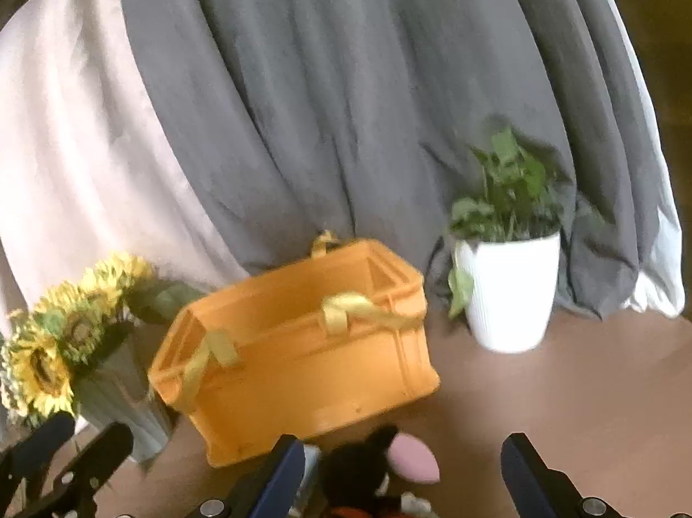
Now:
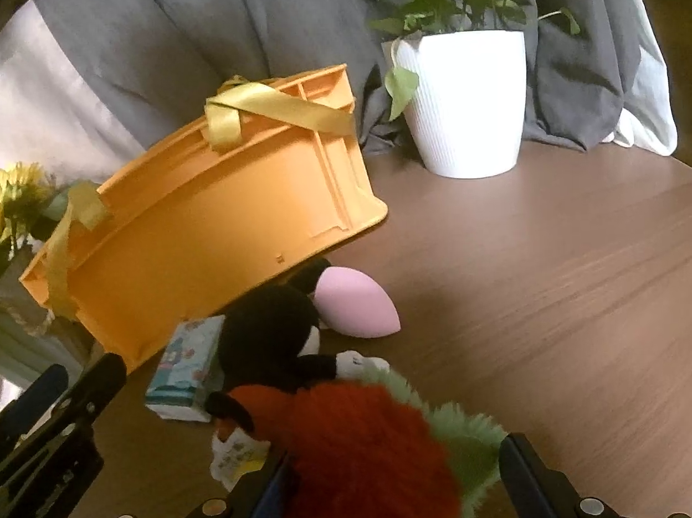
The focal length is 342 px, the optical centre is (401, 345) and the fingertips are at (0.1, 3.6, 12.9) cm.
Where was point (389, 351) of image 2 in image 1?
[433, 493]
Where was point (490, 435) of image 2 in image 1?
out of view
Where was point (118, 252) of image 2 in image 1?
[238, 384]
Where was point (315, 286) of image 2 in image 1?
[389, 446]
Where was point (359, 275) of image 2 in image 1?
[417, 440]
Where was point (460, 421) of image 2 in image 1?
out of view
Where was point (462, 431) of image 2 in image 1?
out of view
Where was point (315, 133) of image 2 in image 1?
[396, 330]
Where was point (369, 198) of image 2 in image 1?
[428, 373]
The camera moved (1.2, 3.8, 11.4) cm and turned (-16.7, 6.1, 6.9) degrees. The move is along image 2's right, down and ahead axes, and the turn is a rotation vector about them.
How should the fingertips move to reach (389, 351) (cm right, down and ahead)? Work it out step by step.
Match in image 1: (433, 493)
Lens distortion: too large to triangulate
Depth by eye ≈ 19.8 cm
Right of the camera = (x - centre x) * depth / focal length = (389 - 401) * 19.8 / 342 = -0.7 cm
Down from the camera = (y - centre y) * depth / focal length = (351 - 345) * 19.8 / 342 = 0.3 cm
From the fingertips = (right, down, depth) - fingertips = (-0.7, 0.3, 19.8) - (0.1, 3.6, 12.9) = (-0.8, -3.3, 6.9) cm
Between the fingers? no
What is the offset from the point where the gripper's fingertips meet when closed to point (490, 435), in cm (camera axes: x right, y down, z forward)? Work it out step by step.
Match in image 1: out of view, so can't triangulate
Depth by eye ≈ 11.9 cm
Right of the camera ≈ 3.2 cm
Down from the camera ≈ 3.3 cm
From the fingertips = (right, down, depth) - fingertips = (3.2, 3.3, 11.9) - (0.1, 3.6, 12.9) = (3.1, -0.3, -1.0) cm
Between the fingers? maybe
